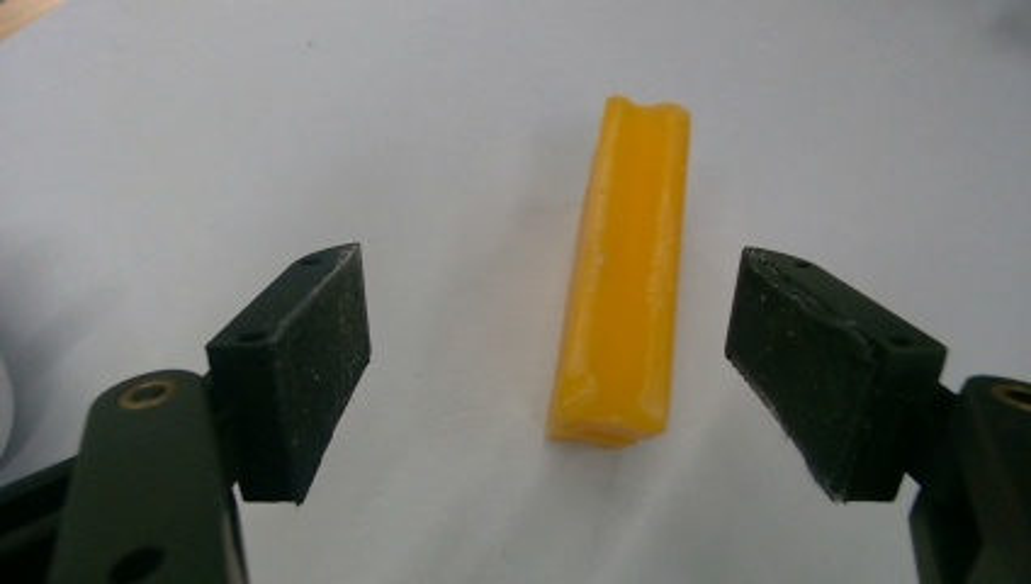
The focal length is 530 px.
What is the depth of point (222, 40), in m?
0.281
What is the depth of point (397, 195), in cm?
24.4
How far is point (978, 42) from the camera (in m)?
0.269
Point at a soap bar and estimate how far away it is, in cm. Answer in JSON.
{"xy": [611, 397], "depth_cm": 13.9}
